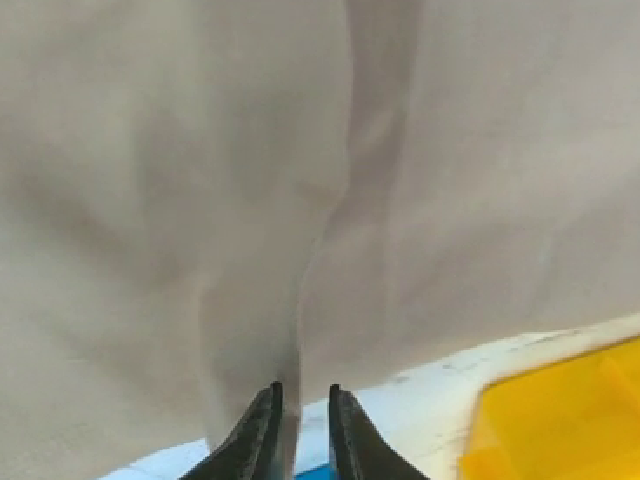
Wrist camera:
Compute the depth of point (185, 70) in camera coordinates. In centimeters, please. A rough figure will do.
14cm
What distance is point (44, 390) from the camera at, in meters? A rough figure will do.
0.18m
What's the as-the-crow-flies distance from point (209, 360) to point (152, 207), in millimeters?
51mm
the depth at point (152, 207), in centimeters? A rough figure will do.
16cm
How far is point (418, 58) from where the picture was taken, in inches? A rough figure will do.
6in
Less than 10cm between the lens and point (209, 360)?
Nope
